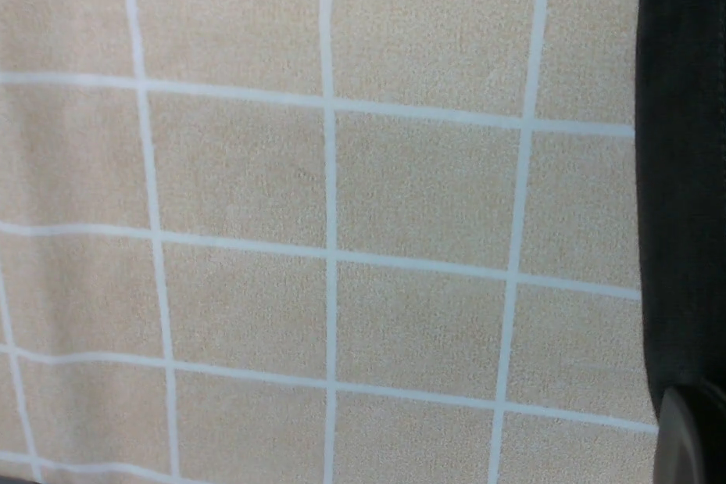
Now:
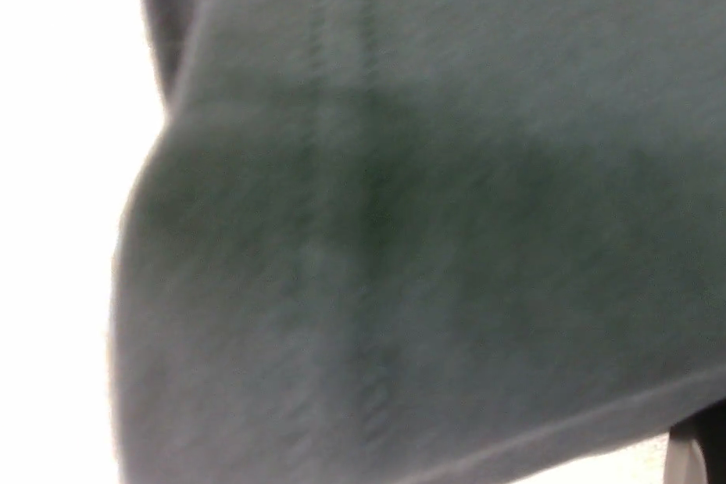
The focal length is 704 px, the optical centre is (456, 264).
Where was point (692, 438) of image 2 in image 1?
on the gripper
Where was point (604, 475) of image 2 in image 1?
out of view
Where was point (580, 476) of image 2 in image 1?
out of view
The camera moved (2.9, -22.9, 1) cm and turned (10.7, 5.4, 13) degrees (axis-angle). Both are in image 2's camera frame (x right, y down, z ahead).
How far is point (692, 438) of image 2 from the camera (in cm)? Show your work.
Match in image 1: it moves with the camera, so can't triangulate
Estimated depth ≈ 10.2 cm
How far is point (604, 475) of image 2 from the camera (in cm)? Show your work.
Match in image 1: out of view, so can't triangulate
Estimated depth ≈ 12.8 cm
